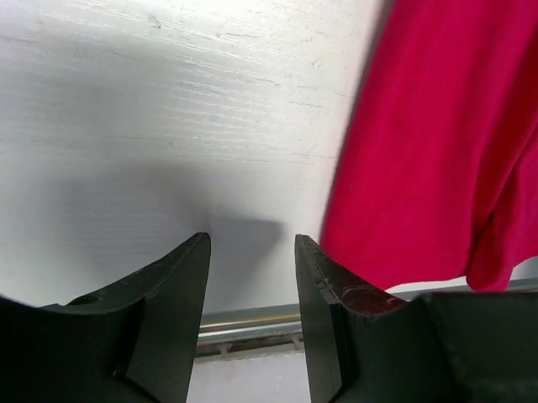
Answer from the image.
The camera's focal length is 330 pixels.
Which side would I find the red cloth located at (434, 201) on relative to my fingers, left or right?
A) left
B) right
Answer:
B)
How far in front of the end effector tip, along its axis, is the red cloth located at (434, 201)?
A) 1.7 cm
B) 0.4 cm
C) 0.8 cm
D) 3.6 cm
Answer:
D)
